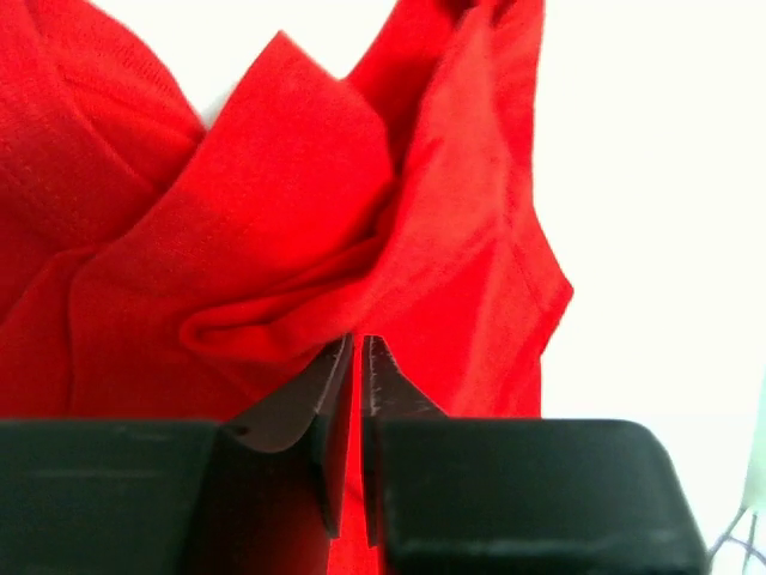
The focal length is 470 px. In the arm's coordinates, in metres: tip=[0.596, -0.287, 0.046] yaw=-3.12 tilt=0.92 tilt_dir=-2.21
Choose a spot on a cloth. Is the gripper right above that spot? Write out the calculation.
Cloth: pixel (182, 262)
Spot straight below the gripper: (320, 329)
Offset right in the image: about -0.046 m
Offset up in the image: about 0.029 m
Image right, in the arm's axes = (cos(yaw), sin(yaw)) = (cos(-3.12), sin(-3.12)) = (-1.000, -0.022)
Image up, in the arm's axes = (-sin(yaw), cos(yaw)) = (0.022, -1.000)
Move = offset right * image right + offset up * image up = -0.046 * (-1.000, -0.022) + 0.029 * (0.022, -1.000) = (0.047, -0.028) m
New position = tip + move = (0.596, -0.287) + (0.047, -0.028) = (0.643, -0.315) m
Length of the move = sqrt(0.047^2 + (-0.028)^2) = 0.055 m
Lined up (within 0.02 m)? 0.055 >= 0.02, so no
